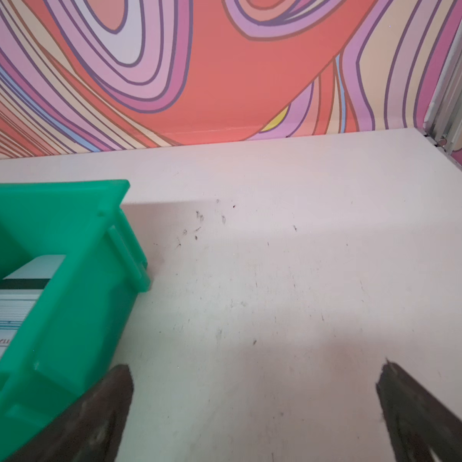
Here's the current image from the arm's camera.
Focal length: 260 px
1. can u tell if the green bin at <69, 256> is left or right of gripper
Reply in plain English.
The green bin at <69, 256> is positioned to the gripper's left.
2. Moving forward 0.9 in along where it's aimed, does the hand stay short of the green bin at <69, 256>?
Yes
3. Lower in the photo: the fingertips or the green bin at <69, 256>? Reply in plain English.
In the photo, the fingertips appear lower than the green bin at <69, 256>.
